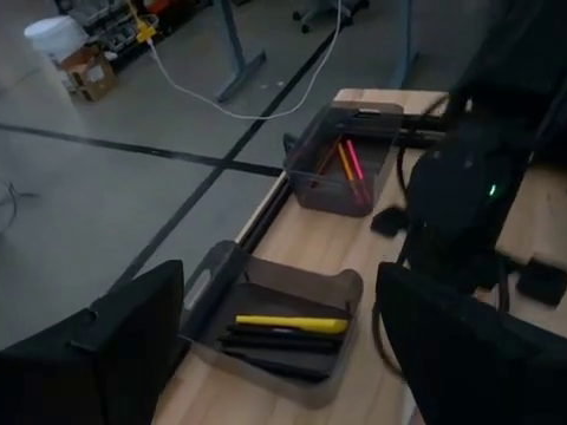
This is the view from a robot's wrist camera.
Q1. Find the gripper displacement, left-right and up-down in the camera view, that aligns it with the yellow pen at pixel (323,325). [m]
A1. Right 0.071 metres and down 0.218 metres

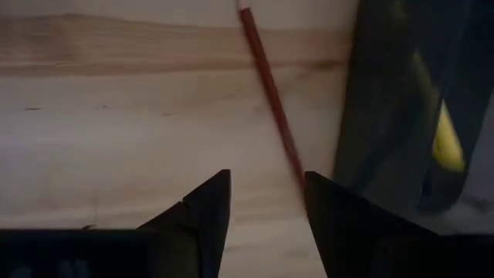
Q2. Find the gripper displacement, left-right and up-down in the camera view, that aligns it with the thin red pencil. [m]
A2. Left 0.009 metres and up 0.066 metres

